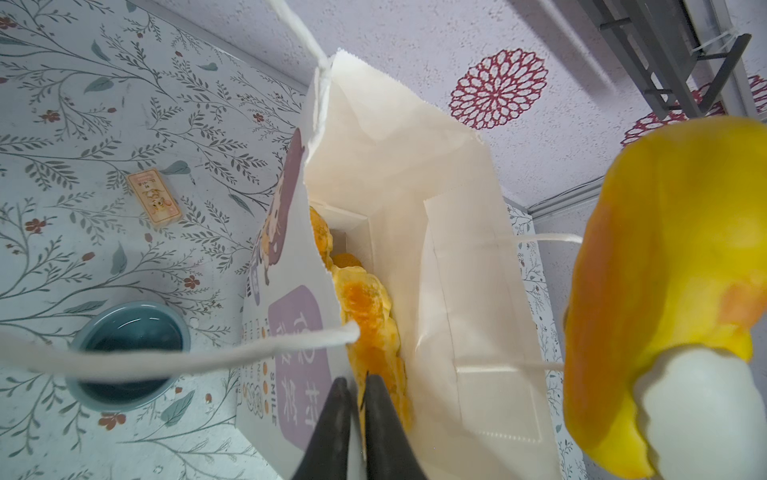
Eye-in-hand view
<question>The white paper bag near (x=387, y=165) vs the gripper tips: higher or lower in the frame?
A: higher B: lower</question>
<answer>A</answer>
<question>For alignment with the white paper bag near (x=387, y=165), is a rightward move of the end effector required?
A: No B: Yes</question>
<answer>B</answer>
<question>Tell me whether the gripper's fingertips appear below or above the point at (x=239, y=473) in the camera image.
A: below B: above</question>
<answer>B</answer>
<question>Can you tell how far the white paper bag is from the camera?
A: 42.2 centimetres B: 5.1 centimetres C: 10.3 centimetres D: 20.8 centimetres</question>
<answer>D</answer>
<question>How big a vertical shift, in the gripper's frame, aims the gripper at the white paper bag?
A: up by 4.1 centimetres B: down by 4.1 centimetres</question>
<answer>A</answer>
